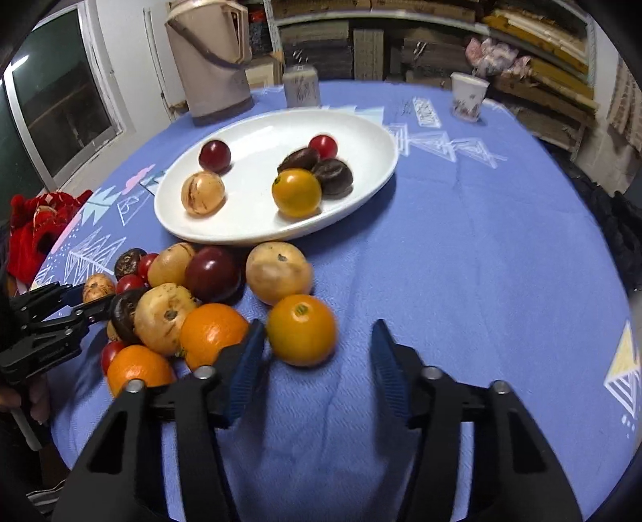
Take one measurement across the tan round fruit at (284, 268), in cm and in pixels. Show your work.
Real size ≈ 3.8 cm
Edges: (247, 281), (307, 261)
Size in the image = sqrt((307 - 247)^2 + (281 - 261)^2) = 63 px
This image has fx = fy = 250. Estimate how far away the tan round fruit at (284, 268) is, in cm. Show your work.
Depth = focal length * real size / size in the image = 250 * 3.8 / 63 = 15.1 cm
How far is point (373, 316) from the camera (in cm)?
14.7
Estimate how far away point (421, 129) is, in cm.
30.8
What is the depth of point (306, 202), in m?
0.18
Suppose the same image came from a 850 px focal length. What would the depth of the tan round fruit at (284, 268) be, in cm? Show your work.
Depth = focal length * real size / size in the image = 850 * 3.8 / 63 = 51.3 cm
